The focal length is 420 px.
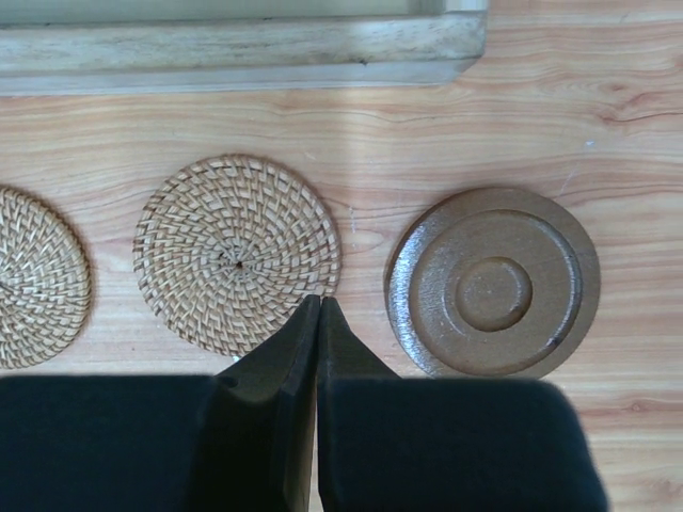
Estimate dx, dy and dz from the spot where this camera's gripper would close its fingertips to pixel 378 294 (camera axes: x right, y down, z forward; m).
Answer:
(0.028, 0.003, 0.075)

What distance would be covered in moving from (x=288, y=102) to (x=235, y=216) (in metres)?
0.062

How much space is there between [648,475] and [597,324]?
4.12 inches

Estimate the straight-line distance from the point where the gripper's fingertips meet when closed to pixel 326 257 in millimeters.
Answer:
68

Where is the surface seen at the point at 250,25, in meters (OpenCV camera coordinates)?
(-0.032, -0.082, 0.148)

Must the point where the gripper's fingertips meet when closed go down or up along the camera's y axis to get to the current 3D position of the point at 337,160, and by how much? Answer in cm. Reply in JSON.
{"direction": "up", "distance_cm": 6.6}

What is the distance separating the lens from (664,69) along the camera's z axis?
200 millimetres

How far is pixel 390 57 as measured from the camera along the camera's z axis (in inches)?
5.91

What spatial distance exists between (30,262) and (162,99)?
0.363 feet

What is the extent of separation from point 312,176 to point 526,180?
109 mm

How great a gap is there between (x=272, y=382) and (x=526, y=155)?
186 millimetres

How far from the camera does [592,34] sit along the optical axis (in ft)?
0.644

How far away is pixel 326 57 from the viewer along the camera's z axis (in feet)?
0.493

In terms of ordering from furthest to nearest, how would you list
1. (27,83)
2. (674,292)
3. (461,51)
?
(674,292), (27,83), (461,51)

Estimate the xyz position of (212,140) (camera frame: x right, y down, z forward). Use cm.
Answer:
(-6.3, -5.6, 20.7)

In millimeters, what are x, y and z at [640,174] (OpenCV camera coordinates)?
(155, -40, 210)

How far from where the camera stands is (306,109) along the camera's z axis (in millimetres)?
205

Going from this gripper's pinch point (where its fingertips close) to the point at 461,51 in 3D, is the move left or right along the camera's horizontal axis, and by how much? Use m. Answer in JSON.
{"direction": "right", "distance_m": 0.051}

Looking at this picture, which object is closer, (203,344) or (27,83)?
(27,83)

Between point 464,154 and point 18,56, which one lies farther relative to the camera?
point 464,154

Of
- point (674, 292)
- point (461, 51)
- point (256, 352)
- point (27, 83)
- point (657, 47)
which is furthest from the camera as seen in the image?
point (674, 292)

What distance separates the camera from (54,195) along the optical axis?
0.213 metres

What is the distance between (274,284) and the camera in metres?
0.219

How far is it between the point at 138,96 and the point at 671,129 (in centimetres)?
26.6

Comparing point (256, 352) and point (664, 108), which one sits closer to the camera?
point (256, 352)

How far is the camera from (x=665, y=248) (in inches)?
8.57

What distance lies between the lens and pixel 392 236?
8.56 inches
